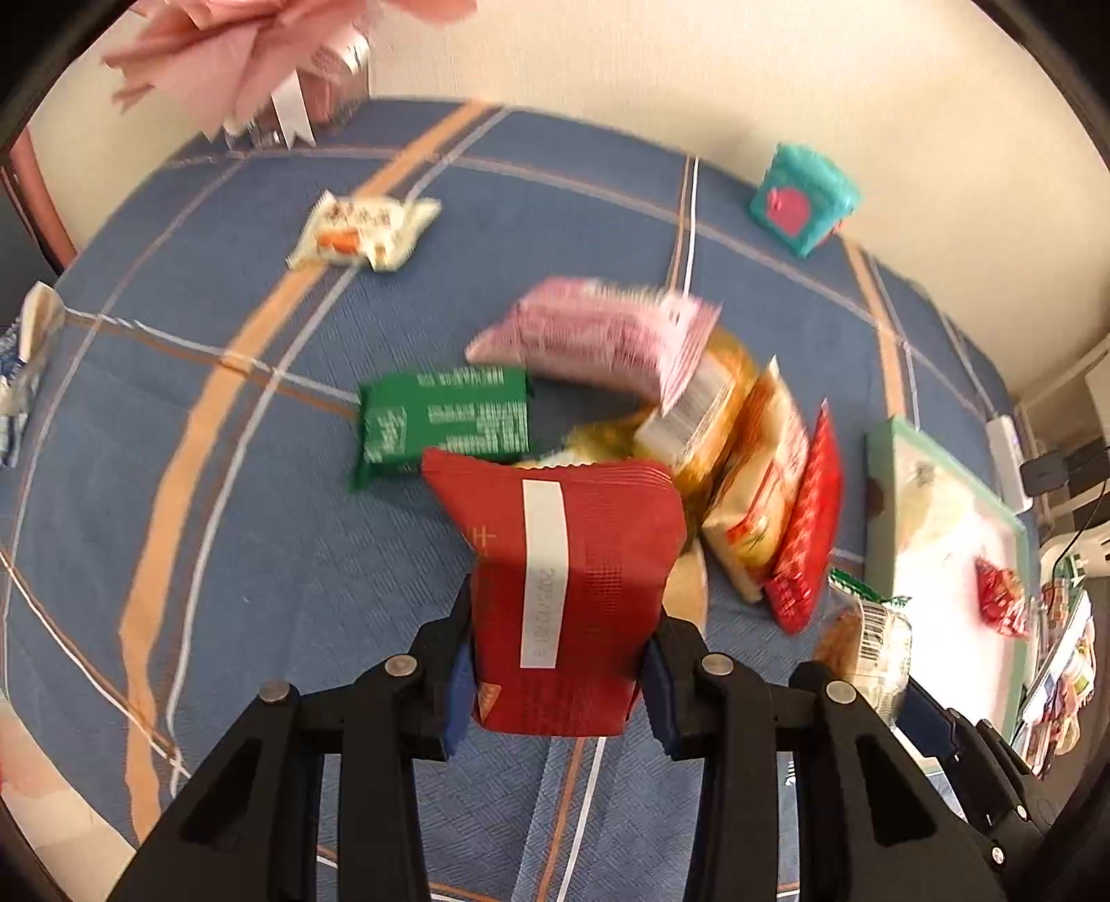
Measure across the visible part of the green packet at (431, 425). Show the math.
Real size ≈ 7.1 cm
Opposite edges: (358, 432), (528, 418)
Size in pixels = √((528 − 358)² + (432 − 418)²) = 171 px
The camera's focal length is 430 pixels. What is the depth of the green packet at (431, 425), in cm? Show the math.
Distance = focal length × real size / size in pixels = 430 × 7.1 / 171 = 17.9 cm
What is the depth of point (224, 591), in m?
0.148
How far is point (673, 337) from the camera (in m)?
0.162
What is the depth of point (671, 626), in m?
0.093
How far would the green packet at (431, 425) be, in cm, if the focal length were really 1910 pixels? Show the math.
Distance = focal length × real size / size in pixels = 1910 × 7.1 / 171 = 79.3 cm
